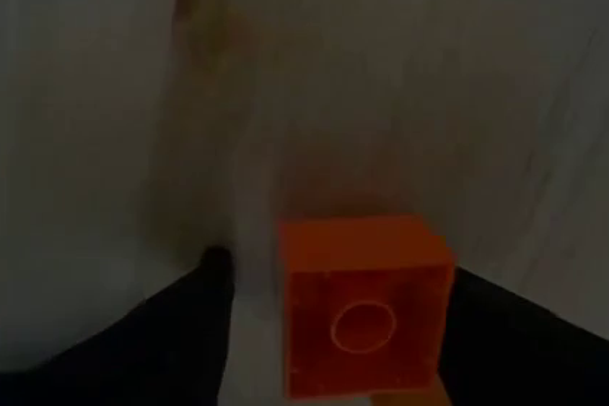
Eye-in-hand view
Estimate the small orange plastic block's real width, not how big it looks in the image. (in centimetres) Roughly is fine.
Roughly 3 cm
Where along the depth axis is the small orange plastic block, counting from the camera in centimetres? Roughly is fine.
Roughly 8 cm
